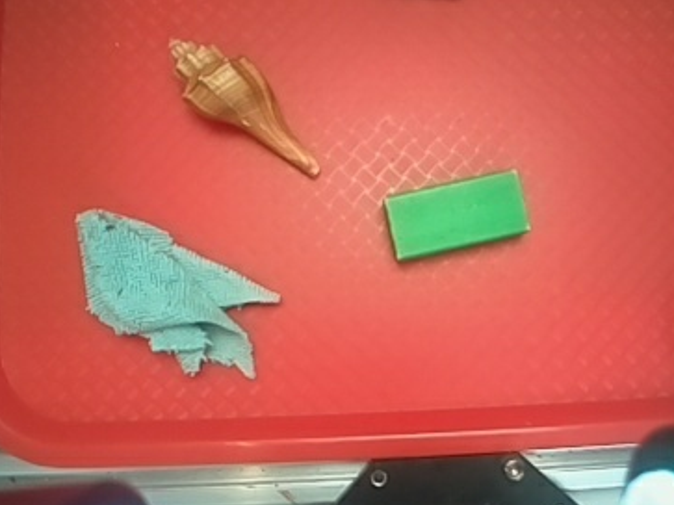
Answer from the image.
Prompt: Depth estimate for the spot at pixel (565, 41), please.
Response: 29.5 cm or so.

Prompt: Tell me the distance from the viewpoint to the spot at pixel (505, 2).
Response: Maybe 30.0 cm.

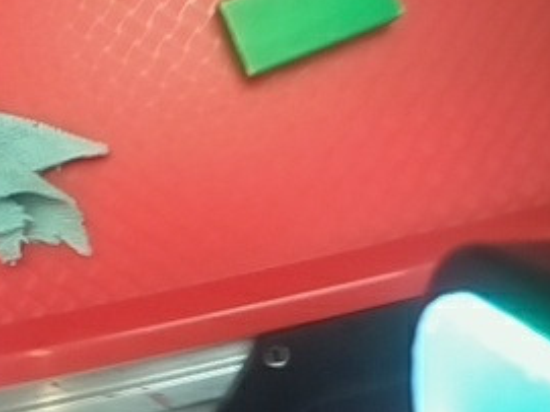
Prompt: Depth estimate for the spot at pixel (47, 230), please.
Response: 23.2 cm or so.

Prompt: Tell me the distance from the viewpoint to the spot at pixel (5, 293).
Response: Maybe 23.4 cm.

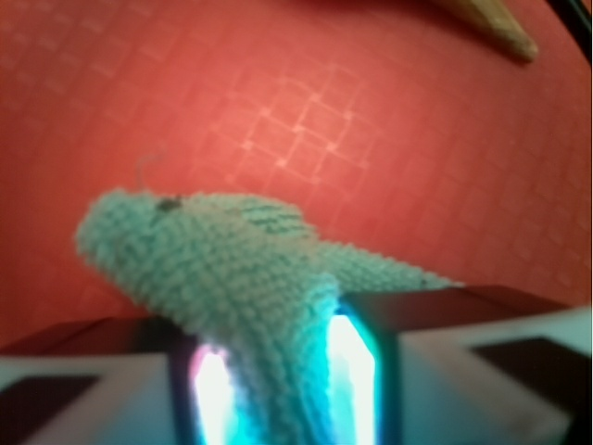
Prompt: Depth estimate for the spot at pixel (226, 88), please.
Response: 6.5 cm or so.

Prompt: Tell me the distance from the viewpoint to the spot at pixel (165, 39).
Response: Maybe 6.4 cm.

